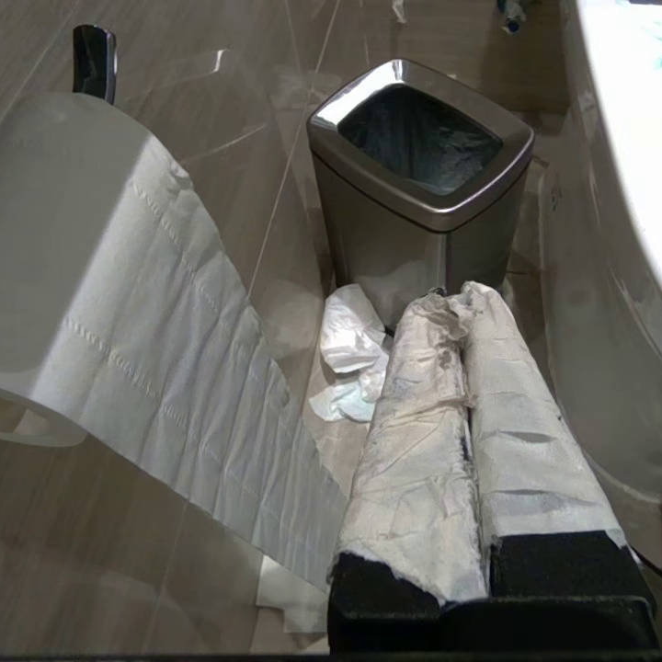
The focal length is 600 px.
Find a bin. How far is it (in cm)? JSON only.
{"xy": [418, 198], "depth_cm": 60.3}
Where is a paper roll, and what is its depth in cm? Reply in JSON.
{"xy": [17, 266], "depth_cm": 16.4}
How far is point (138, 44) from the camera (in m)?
0.344
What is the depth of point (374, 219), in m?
0.665
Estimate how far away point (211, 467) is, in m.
0.255
